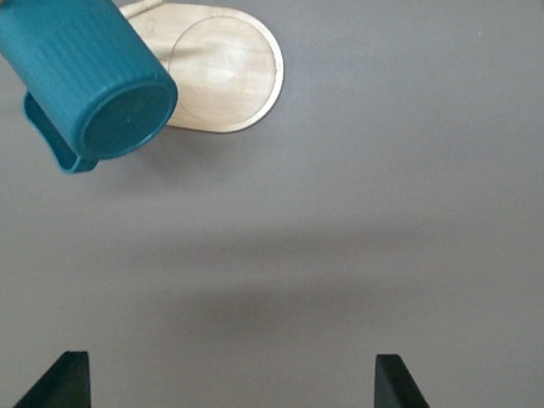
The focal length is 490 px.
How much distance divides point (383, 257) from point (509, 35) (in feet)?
0.938

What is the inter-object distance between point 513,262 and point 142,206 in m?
0.432

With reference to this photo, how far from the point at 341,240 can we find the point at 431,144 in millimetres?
149

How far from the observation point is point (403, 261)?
56.3 cm

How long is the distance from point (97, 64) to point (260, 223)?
318mm

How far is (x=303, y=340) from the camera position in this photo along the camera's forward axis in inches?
22.62

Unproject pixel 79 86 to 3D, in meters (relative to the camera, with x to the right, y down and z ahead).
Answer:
(-0.109, -0.066, 0.268)

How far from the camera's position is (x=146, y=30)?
0.524m

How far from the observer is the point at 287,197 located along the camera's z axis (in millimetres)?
554

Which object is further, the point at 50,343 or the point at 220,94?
the point at 50,343

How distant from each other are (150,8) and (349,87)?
0.242 m

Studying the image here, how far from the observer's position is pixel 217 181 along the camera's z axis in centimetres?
55.2

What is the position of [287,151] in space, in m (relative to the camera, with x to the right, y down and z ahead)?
(0.018, -0.060, 0.548)

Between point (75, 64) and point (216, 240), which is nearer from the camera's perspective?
point (75, 64)

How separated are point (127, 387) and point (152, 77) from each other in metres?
0.433

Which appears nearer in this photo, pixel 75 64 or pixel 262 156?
pixel 75 64

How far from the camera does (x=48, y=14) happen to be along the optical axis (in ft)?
0.912

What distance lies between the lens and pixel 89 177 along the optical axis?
0.551 m

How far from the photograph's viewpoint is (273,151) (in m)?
0.548

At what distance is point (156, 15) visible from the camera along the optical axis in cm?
52.2

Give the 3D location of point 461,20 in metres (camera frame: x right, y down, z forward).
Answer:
(0.210, -0.204, 0.529)

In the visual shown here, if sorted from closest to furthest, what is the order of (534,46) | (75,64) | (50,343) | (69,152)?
(75,64) → (69,152) → (534,46) → (50,343)

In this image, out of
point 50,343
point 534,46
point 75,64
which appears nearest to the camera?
point 75,64
